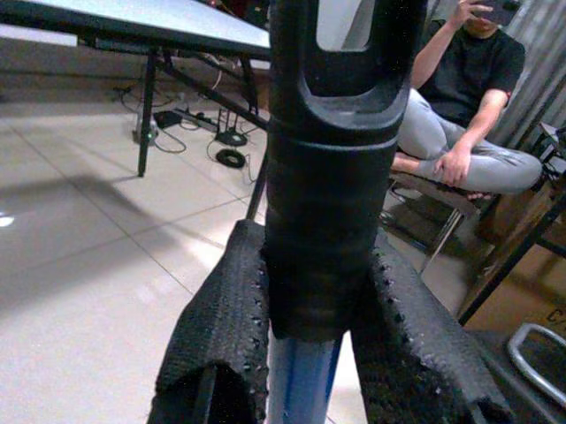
Along the camera's viewing axis, how much farther is the seated person at [460, 115] than point [107, 298], in inches? about 17.5 inches
Tell me the distance from the camera to point [291, 338]. I need it in inches. about 3.3 inches
Which has the larger depth value, point [141, 286] or point [395, 310]? point [141, 286]
Compute the depth of point [377, 163] in camera coordinates. I need it in inches. about 2.5 inches
